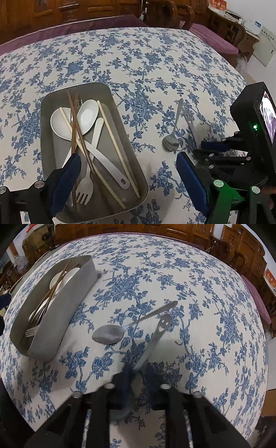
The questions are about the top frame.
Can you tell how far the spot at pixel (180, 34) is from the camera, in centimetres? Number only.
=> 61.1
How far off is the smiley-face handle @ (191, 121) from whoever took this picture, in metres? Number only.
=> 0.288
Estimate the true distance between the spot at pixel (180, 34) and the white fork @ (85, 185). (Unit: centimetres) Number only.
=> 70.7
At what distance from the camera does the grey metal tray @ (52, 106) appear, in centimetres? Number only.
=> 22.1
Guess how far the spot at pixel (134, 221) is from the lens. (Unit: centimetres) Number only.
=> 16.3
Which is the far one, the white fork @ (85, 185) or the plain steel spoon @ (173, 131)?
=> plain steel spoon
